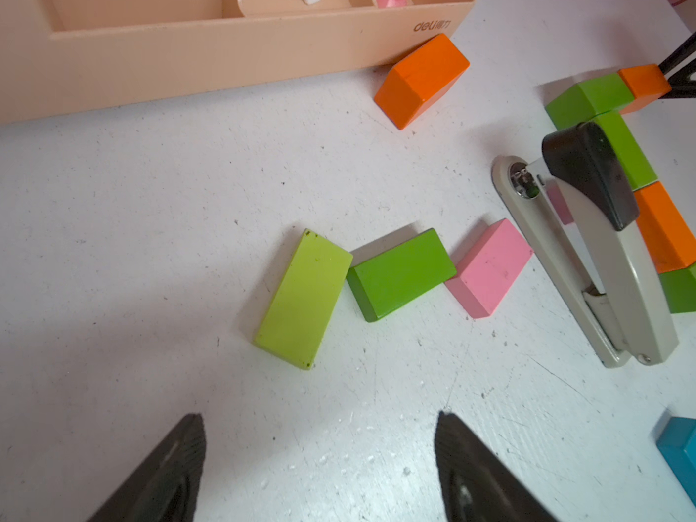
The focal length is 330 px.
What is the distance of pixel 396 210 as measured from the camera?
21.1 centimetres

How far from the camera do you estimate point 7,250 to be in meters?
0.13

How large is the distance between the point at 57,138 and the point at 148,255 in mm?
71

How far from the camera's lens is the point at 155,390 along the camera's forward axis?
138mm

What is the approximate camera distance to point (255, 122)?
0.19 meters

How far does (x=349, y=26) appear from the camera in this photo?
183 millimetres

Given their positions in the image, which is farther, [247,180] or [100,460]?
[247,180]

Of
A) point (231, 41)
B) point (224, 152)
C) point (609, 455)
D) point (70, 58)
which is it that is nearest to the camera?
point (70, 58)

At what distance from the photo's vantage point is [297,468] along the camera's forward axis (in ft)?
0.50

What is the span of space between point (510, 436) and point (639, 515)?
0.314 feet

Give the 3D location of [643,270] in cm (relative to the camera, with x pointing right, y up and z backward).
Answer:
(17.2, -0.4, -21.3)

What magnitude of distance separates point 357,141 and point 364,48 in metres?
0.05

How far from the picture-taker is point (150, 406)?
136mm

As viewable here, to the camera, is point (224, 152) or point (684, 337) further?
point (684, 337)

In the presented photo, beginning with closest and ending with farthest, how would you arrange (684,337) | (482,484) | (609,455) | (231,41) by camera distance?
(482,484) → (231,41) → (609,455) → (684,337)

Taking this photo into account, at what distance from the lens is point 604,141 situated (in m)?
0.21

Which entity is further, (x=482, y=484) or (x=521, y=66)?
(x=521, y=66)

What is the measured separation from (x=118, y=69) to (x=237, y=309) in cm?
11.7

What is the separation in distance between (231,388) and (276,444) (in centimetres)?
3.1

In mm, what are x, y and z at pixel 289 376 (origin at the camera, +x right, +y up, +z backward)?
(-29, -52, -162)

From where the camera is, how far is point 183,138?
170 mm

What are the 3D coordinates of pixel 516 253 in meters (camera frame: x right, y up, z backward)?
(0.104, 0.005, -0.218)

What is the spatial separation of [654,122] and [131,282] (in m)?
0.47
